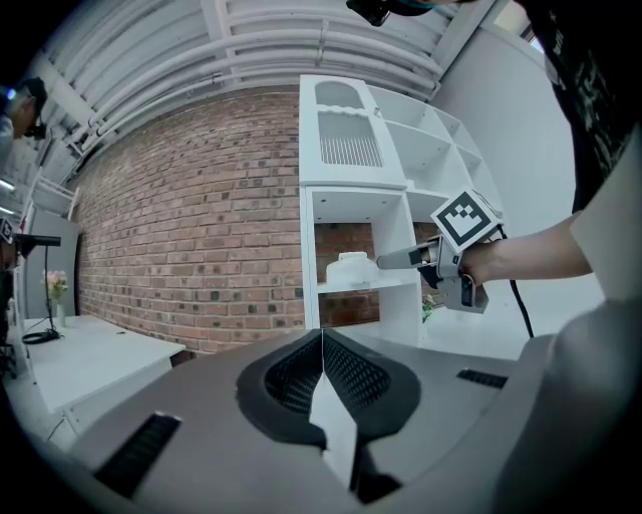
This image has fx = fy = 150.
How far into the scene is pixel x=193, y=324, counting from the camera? ~53 cm.
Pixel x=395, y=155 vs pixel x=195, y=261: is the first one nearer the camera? Yes.
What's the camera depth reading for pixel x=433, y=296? ~68 cm.
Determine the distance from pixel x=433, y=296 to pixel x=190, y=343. ~123 cm.
